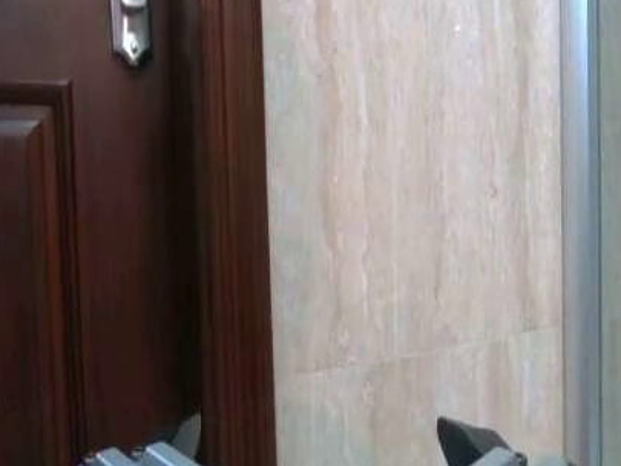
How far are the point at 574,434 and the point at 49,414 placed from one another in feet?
2.417

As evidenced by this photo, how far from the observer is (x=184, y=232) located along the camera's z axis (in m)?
0.581

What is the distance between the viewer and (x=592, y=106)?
2.516 ft

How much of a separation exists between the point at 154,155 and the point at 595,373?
674 mm

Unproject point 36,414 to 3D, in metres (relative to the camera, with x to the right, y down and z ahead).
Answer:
(-0.310, 0.154, 0.550)

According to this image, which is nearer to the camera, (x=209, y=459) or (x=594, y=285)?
(x=209, y=459)

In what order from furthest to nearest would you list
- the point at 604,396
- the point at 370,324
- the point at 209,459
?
1. the point at 604,396
2. the point at 370,324
3. the point at 209,459

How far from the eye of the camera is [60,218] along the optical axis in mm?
562

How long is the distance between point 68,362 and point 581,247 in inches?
28.47

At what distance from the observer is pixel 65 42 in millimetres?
567

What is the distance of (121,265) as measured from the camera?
58.9 centimetres

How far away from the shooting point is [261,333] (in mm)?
543

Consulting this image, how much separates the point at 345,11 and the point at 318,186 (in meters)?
0.163

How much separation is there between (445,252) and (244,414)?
0.316 meters

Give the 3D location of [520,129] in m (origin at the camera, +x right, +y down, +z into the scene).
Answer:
(0.304, -0.112, 0.742)

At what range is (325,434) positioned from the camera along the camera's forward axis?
59.6cm

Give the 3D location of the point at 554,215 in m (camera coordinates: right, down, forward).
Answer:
(0.370, -0.020, 0.772)

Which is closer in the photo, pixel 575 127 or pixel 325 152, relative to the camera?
pixel 325 152

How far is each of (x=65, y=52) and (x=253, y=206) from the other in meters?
0.255

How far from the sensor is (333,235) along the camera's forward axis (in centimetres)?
60.4

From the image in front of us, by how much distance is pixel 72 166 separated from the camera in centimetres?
56.8

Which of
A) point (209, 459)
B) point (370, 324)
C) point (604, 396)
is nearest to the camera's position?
point (209, 459)

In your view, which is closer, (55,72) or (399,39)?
(55,72)
